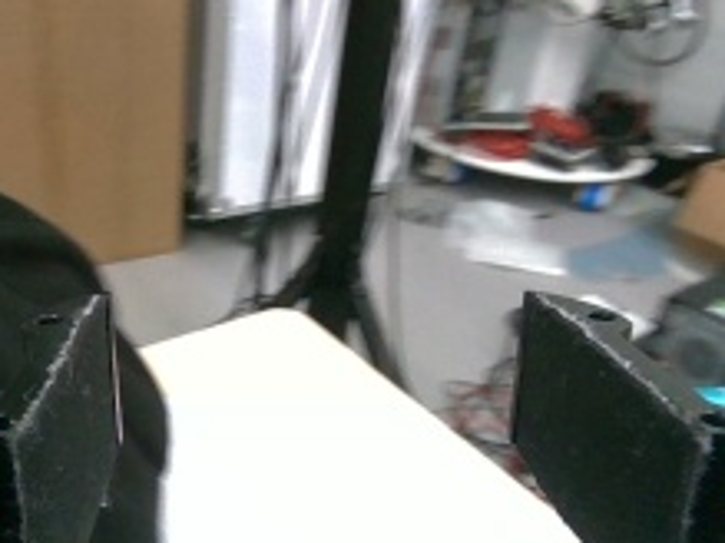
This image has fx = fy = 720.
<question>Distance, the spot at pixel x=716, y=289 to the spot at pixel x=475, y=71? Answer in metres.</question>
<answer>1.79 m</answer>
<question>Can you tell how much farther the camera is from the spot at pixel x=256, y=44 than from the spot at pixel x=716, y=289? Answer in metres.</question>
<answer>0.36 m</answer>
<question>How far is the spot at pixel x=501, y=389 from me, looking through this camera? Answer in metres.</question>
<answer>1.80 m</answer>
<question>Please compute the straight-line distance between the spot at pixel x=256, y=44 and the spot at pixel x=398, y=4. Answer in metres.</question>
<answer>0.73 m</answer>
<question>Need depth of the spot at pixel x=236, y=153 from the camera. Answer in metres.</question>
<answer>2.03 m</answer>
